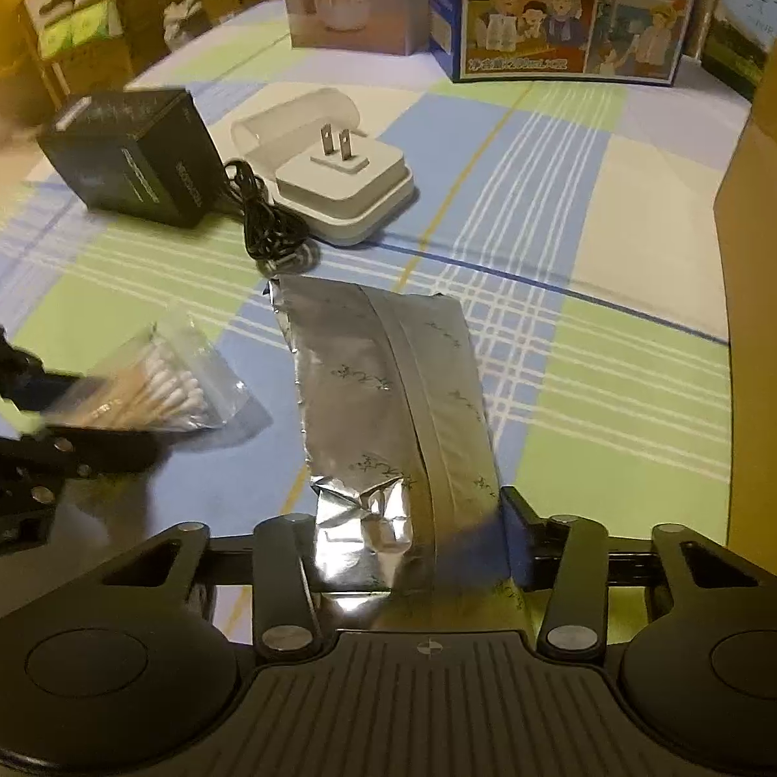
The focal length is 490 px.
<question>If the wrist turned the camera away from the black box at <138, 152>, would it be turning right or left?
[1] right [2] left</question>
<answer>1</answer>
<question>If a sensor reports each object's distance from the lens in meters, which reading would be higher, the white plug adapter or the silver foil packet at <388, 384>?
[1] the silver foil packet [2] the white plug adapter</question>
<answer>2</answer>
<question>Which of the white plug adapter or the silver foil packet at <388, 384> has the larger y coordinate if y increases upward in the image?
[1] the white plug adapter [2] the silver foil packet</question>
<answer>1</answer>
